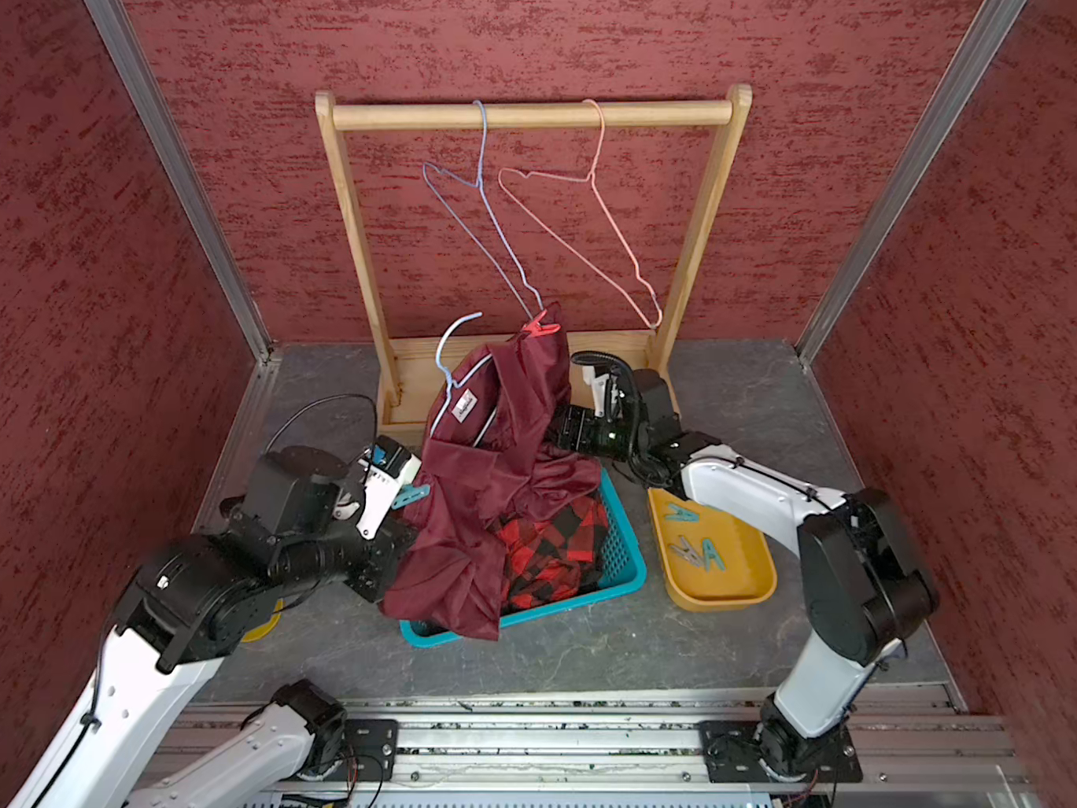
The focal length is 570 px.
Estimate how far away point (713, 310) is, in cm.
118.5
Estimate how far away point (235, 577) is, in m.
0.402
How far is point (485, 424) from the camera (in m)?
0.711
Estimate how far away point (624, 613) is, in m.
0.880
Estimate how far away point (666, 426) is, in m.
0.732
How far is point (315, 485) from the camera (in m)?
0.451
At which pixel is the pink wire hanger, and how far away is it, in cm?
(655, 327), 78.5 cm
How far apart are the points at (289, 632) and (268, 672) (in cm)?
5.8
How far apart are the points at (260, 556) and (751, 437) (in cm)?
92.8
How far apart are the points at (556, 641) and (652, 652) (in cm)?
14.3
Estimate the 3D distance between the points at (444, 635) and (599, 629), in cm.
25.2
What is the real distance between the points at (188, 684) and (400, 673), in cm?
47.8
